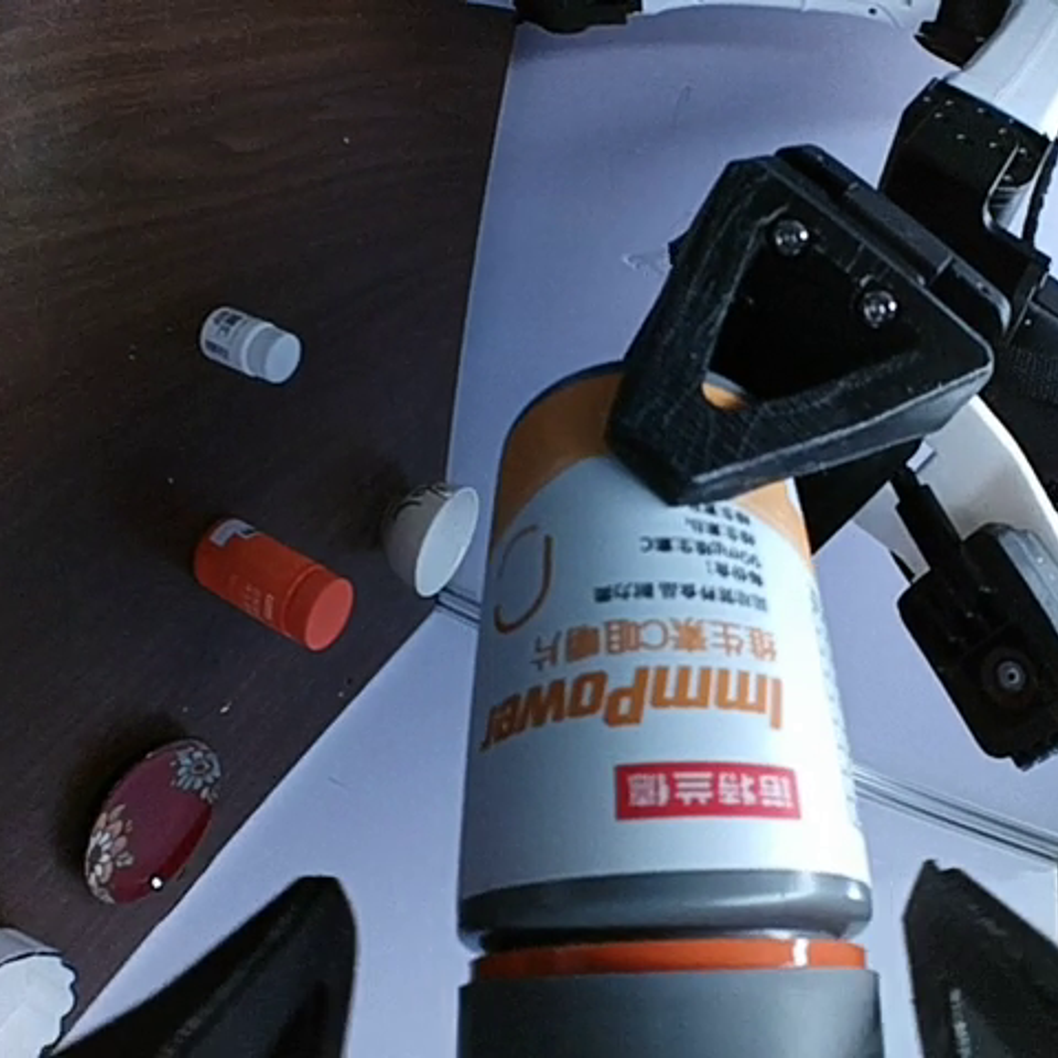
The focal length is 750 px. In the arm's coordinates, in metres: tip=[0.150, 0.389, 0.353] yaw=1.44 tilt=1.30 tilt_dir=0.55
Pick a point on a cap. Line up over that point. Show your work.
Cap: at (664, 1026)
Going straight down, the gripper lands at: (631, 922)
Error right in the image ≈ -0.002 m
Error up in the image ≈ 0.031 m, ignoring height (the point only appears below the landing spot because of the viewpoint)
Image right, in the arm's axes = (cos(yaw), sin(yaw)) = (cos(1.44), sin(1.44)) = (0.130, 0.991)
Image up, in the arm's axes = (-sin(yaw), cos(yaw)) = (-0.991, 0.130)
Move = error right · image right + error up · image up = -0.002 · (0.130, 0.991) + 0.031 · (-0.991, 0.130) = (-0.031, 0.002) m
Target = tip + move = (0.150, 0.389) + (-0.031, 0.002) = (0.119, 0.391) m
Length of the move = √((-0.031)² + 0.002²) = 0.031 m
Lined up to begin with (within 0.02 m)? 0.031 ≥ 0.02, so no
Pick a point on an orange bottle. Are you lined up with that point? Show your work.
Orange bottle: at (274, 583)
Going straight down, the gripper lands at: (631, 922)
Error right in the image ≈ 0.022 m, ignoring height (the point only appears left of the landing spot because of the viewpoint)
Error up in the image ≈ -0.323 m, ignoring height (the point only appears above the landing spot because of the viewpoint)
Image right, in the arm's axes = (cos(yaw), sin(yaw)) = (cos(1.44), sin(1.44)) = (0.130, 0.991)
Image up, in the arm's axes = (-sin(yaw), cos(yaw)) = (-0.991, 0.130)
Move = error right · image right + error up · image up = 0.022 · (0.130, 0.991) + (-0.323) · (-0.991, 0.130) = (0.323, -0.020) m
Target = tip + move = (0.150, 0.389) + (0.323, -0.020) = (0.473, 0.369) m
Length of the move = √(0.323² + (-0.020)²) = 0.324 m
Lined up (within 0.02 m)? 0.324 ≥ 0.02, so no
